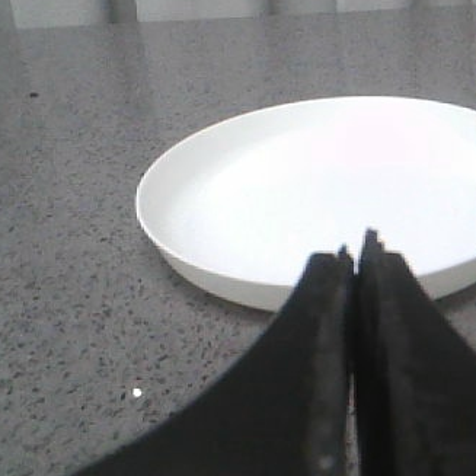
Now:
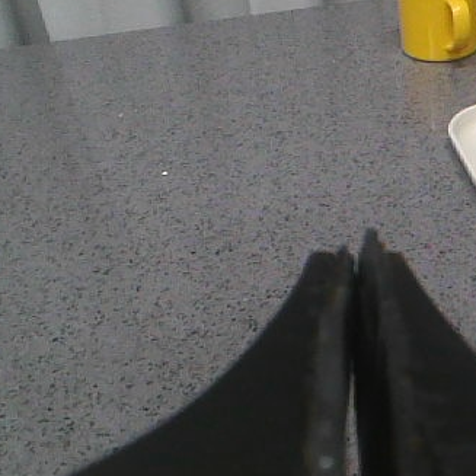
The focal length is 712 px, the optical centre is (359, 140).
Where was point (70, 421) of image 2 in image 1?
[107, 307]
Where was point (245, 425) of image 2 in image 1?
on the gripper
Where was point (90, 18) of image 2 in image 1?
[180, 1]
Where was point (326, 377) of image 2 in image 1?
on the gripper
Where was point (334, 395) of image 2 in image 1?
on the gripper
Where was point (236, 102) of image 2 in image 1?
[316, 72]
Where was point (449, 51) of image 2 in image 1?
out of view
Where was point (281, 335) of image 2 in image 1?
on the gripper
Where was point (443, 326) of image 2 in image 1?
on the gripper
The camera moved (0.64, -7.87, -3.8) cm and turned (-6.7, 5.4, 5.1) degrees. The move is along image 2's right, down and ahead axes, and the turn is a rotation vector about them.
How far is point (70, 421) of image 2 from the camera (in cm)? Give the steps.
In image 1: (107, 307)
Lens distortion: small
With the camera's turn undone = (107, 307) rotated by (6.7, -5.4, -5.1) degrees = (48, 251)
Parallax in y = 251 - 421 = -170 px
Pixels from centre = 251 - 140 = 111 px
Depth = (focal length · move down - pixels from centre · move ahead) / parallax = (712 · (-7.87) - 111 · (-3.8)) / (-170) = (-5603.44 - (-421.8)) / (-170) = -5181.64 / (-170) = 30.5 cm
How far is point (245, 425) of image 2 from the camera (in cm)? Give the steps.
In image 1: it moves with the camera, so can't triangulate
Depth ≈ 6.6 cm
